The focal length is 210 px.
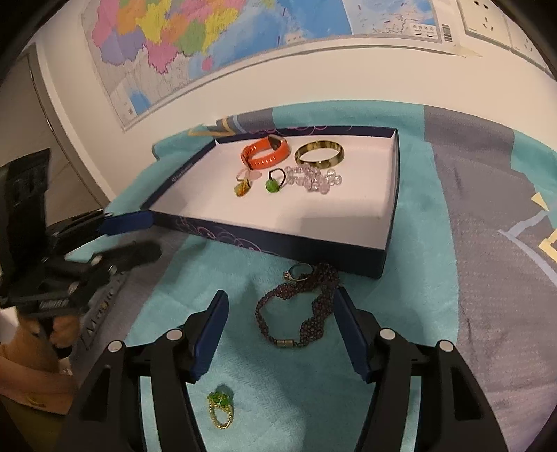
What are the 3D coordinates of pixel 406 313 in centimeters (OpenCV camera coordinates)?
(7.9, 4.5, 11.0)

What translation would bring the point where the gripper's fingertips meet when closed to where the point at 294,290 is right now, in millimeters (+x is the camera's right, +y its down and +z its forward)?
(9, -2, 16)

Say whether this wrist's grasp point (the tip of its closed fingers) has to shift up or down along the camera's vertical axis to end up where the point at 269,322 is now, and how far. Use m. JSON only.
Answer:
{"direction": "down", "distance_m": 0.018}

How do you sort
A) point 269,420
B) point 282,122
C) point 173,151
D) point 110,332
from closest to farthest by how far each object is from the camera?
point 269,420, point 110,332, point 282,122, point 173,151

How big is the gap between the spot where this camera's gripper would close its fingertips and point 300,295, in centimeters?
1.9

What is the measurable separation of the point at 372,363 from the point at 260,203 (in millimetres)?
187

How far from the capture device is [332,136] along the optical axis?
0.249 meters

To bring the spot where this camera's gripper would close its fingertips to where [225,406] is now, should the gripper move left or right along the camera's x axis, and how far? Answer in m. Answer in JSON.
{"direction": "left", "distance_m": 0.034}

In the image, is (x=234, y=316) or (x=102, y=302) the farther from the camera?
(x=102, y=302)

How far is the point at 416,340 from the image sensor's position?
0.318 ft

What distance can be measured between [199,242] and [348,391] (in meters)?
0.188

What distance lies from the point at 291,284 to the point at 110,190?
154.5cm

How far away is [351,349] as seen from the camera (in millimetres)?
81

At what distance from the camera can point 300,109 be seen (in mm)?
311

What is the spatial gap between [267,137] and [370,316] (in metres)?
0.280

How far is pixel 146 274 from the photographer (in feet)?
0.672

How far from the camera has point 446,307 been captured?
0.101 meters

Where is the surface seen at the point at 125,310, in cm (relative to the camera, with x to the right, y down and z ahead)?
(-16.7, 7.6, 17.7)

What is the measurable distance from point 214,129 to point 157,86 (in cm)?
23.4

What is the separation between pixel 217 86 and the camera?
34.1 cm

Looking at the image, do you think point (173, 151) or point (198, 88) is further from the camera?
point (173, 151)

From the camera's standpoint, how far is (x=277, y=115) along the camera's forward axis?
331 mm

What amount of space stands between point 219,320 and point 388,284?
107mm

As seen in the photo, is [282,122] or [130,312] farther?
[282,122]

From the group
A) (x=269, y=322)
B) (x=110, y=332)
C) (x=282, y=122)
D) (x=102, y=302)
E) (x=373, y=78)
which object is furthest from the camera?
(x=282, y=122)

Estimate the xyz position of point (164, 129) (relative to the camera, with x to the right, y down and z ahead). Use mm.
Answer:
(-336, -322, 493)

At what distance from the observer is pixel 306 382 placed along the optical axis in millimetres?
103
